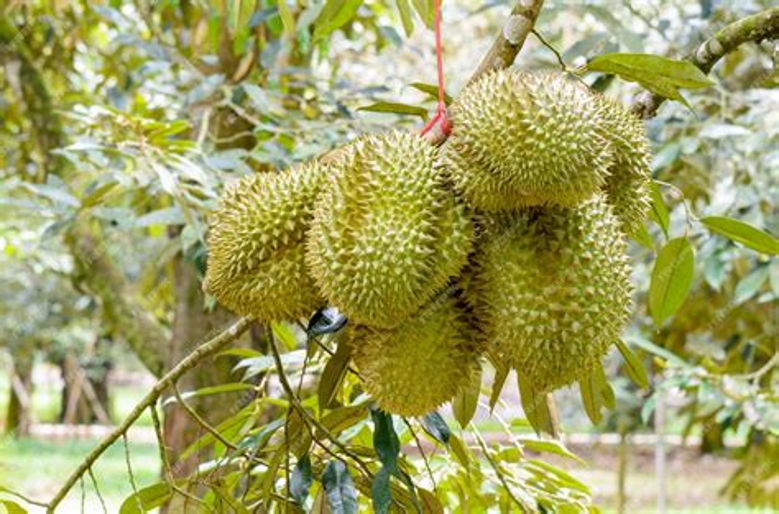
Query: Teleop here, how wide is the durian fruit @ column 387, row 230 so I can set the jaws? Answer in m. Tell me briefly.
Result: Just about 0.19 m.
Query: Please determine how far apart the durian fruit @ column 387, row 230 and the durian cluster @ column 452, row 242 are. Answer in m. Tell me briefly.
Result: ~0.08 m
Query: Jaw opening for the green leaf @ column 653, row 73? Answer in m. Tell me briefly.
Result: The green leaf @ column 653, row 73: about 0.04 m.
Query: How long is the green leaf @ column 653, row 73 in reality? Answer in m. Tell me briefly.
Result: I'd put the green leaf @ column 653, row 73 at 0.15 m.
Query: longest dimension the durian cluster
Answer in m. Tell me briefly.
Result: Best guess, 0.55 m.
